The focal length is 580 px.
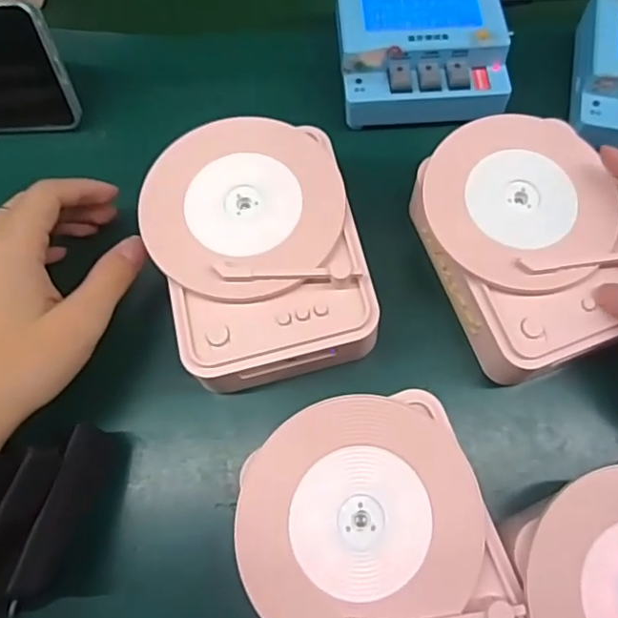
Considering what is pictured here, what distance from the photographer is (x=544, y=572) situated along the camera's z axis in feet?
0.772

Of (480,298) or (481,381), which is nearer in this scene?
(480,298)

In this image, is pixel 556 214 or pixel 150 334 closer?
pixel 556 214

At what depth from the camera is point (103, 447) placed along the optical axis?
0.951 ft

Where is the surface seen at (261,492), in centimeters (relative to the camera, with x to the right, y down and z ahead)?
(-1.8, 7.6, 25.2)

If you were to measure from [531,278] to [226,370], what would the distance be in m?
0.152

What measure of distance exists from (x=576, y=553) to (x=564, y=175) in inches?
7.16

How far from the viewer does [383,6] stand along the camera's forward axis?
34.3 centimetres

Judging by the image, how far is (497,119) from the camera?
298 millimetres

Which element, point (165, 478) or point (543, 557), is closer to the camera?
point (543, 557)

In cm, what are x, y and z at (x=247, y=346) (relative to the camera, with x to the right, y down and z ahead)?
(-2.7, 1.7, 28.1)

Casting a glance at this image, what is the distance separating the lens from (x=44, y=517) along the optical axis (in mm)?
263

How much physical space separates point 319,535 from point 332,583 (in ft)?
0.060

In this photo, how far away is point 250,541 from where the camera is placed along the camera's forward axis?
0.248 m

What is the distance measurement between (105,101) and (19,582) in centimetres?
26.5

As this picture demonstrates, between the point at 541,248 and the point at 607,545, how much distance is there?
5.33 inches

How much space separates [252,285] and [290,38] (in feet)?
0.713

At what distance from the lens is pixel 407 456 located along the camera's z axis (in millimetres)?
254

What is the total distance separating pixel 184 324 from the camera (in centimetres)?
28.5

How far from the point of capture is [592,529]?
238mm

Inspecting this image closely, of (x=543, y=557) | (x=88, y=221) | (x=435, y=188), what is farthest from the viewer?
(x=88, y=221)

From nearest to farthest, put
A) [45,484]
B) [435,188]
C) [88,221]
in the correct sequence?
[45,484] < [435,188] < [88,221]

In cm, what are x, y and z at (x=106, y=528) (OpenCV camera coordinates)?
(-9.1, 10.0, 28.7)
